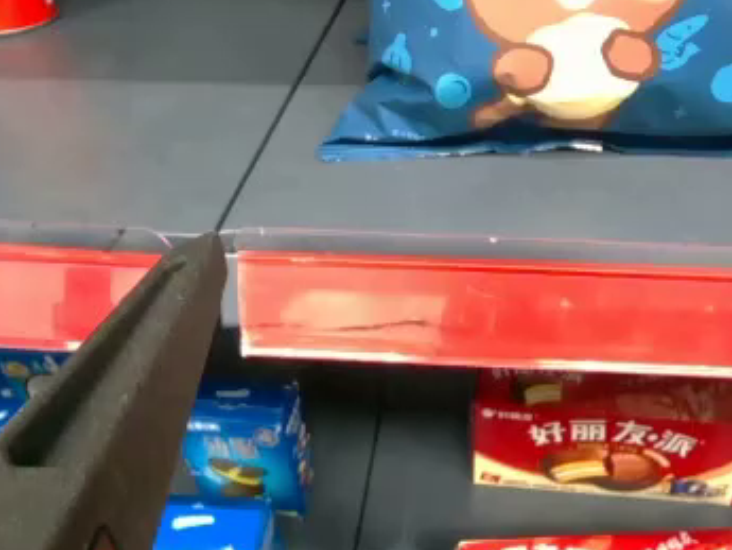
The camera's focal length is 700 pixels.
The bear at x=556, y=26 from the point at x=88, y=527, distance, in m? Straight line: 0.266m.
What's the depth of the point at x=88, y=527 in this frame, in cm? The camera is 7.6cm from the point at x=88, y=527.
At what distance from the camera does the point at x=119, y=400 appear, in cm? Looks like 8.8cm.
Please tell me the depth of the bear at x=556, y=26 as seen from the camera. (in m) The camera is 0.281m from the bear at x=556, y=26.
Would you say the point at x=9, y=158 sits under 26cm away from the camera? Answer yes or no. no
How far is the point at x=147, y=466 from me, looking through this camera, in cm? Looks like 9.2cm.
